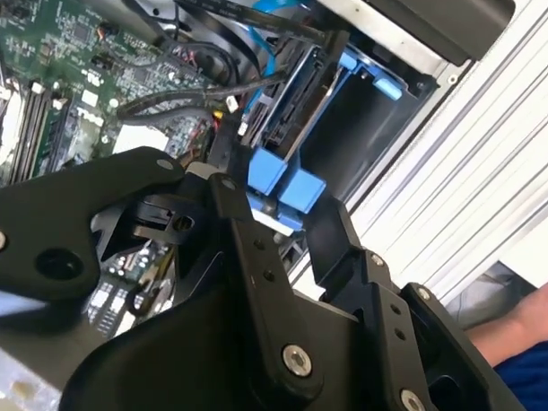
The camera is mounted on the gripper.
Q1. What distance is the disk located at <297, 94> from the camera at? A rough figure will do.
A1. Approx. 21 cm.

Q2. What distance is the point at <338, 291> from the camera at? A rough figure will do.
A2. Approx. 13 cm.

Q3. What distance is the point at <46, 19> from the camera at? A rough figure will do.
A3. Approx. 31 cm.

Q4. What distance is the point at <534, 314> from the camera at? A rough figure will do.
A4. Approx. 61 cm.

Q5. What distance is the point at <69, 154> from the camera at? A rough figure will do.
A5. Approx. 37 cm.

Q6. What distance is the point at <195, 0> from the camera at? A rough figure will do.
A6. Approx. 17 cm.

